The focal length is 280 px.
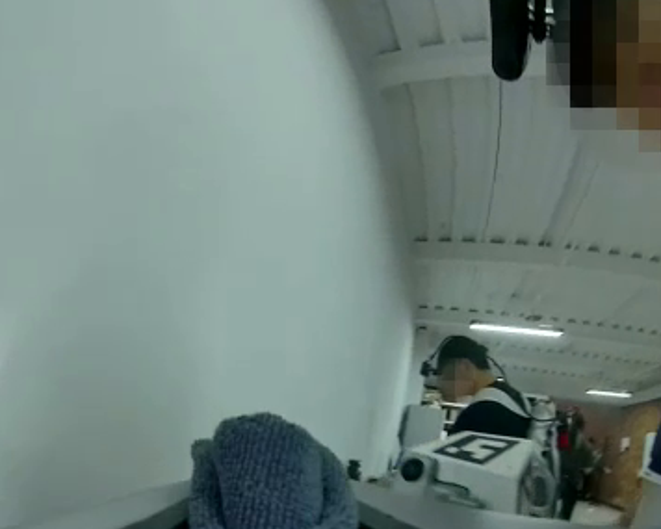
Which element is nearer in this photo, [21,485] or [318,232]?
[21,485]

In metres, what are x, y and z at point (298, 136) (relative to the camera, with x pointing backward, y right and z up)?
(-0.675, -0.067, 0.308)

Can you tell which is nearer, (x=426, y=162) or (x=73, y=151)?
(x=73, y=151)

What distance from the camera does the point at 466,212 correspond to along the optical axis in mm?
2488

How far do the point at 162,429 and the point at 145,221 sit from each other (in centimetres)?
25.8

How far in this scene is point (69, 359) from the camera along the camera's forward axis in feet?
0.580

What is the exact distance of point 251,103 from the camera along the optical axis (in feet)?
1.659

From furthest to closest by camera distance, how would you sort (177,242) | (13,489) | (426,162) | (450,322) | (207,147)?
(450,322)
(426,162)
(207,147)
(177,242)
(13,489)

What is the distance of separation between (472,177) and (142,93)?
232.7 centimetres

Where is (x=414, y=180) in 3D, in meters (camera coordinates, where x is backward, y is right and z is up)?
(-2.285, 0.661, 0.658)

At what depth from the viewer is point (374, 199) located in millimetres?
1448

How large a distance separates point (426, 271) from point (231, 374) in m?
3.148

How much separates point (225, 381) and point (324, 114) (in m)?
0.807

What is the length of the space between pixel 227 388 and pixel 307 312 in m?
0.325

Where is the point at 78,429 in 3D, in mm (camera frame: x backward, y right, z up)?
(-167, -240, -149)

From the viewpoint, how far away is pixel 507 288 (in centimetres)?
327.0

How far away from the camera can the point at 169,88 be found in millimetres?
327

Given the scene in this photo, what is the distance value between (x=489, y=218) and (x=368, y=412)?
6.581ft

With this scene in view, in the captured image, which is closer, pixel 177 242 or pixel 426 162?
pixel 177 242

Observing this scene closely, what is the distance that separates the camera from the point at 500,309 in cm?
372.0

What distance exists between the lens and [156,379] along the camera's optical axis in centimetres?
26.7

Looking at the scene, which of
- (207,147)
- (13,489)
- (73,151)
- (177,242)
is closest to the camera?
(13,489)

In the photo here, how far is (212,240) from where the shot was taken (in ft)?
1.258
